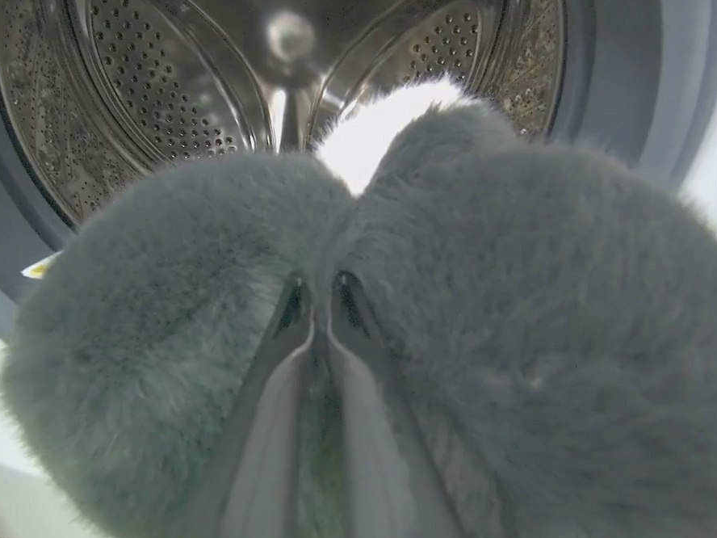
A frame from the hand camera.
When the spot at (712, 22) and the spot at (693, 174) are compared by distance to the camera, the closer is the spot at (712, 22).
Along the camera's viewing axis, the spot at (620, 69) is 7 in out.
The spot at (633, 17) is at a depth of 6 in.
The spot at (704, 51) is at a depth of 5 in.
